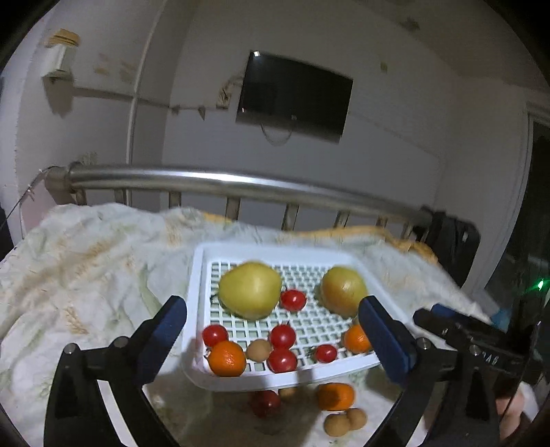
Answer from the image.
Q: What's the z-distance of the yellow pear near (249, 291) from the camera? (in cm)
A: 23.2 cm, roughly.
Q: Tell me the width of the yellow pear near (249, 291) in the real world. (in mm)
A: Roughly 76 mm.
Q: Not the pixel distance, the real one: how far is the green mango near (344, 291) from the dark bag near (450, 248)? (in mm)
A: roughly 672 mm
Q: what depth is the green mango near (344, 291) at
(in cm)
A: It's 27.4 cm away.
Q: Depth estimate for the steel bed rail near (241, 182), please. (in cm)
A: I'd say 43.4 cm.
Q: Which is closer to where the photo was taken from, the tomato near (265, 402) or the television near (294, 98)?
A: I'd say the tomato.
